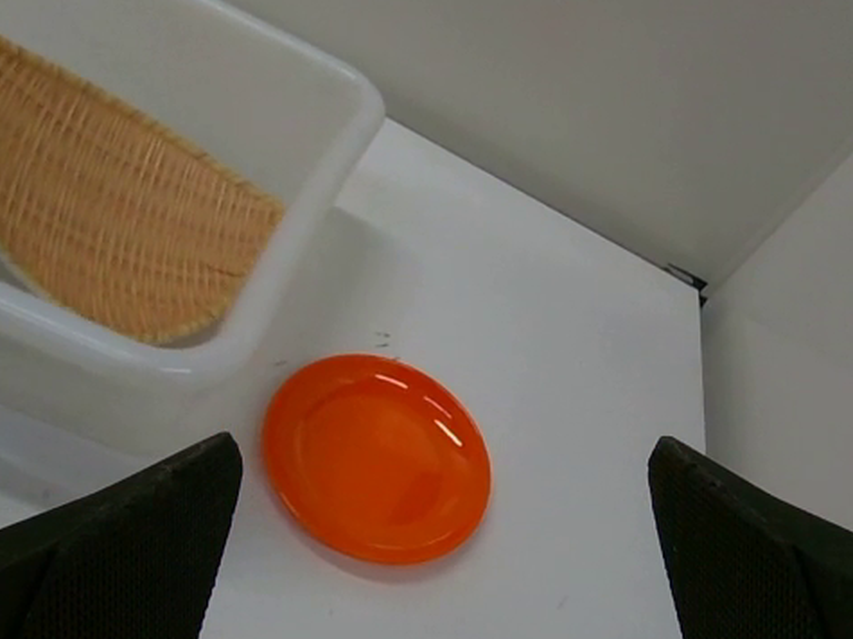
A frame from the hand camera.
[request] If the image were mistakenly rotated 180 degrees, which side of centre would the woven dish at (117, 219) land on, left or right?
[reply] right
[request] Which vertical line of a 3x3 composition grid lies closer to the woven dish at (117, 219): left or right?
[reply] left
